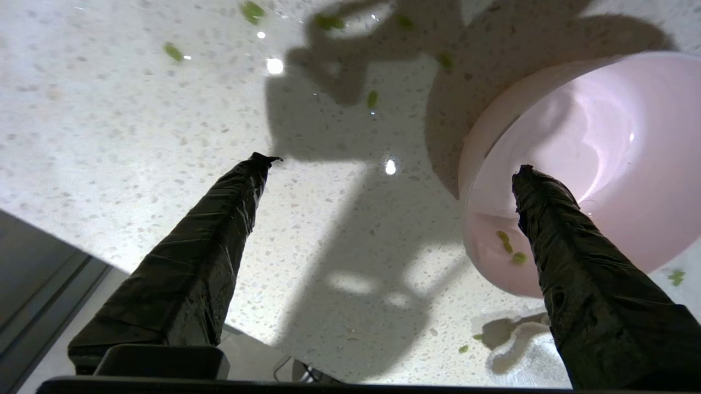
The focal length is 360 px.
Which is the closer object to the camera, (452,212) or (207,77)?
(207,77)

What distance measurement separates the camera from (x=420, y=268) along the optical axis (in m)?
0.216

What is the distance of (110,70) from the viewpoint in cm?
14.0

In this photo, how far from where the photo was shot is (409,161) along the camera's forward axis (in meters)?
0.175

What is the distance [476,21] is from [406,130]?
2.05 inches

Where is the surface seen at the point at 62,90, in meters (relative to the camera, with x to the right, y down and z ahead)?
(-0.113, -0.046, 0.143)

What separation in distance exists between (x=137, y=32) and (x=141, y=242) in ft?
0.335

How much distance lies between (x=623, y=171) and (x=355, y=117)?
0.139 meters

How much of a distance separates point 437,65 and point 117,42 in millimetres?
125

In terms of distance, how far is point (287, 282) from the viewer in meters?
0.211

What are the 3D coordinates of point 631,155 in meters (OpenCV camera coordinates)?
(0.139, -0.024, 0.176)

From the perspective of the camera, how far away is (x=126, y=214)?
0.175 m

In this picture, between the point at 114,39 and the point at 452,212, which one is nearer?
the point at 114,39

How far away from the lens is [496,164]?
7.02 inches

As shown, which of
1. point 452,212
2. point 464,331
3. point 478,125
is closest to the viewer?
point 478,125

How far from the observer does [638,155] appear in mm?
174

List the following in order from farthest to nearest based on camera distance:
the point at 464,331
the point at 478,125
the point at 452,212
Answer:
the point at 464,331
the point at 452,212
the point at 478,125

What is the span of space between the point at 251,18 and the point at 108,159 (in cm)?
8.9

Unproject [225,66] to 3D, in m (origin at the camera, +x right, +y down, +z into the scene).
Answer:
(-0.049, -0.055, 0.143)

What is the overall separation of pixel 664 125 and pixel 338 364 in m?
0.232

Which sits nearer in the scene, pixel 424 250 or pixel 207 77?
pixel 207 77

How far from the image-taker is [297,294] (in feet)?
0.712

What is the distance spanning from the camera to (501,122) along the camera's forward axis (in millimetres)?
139
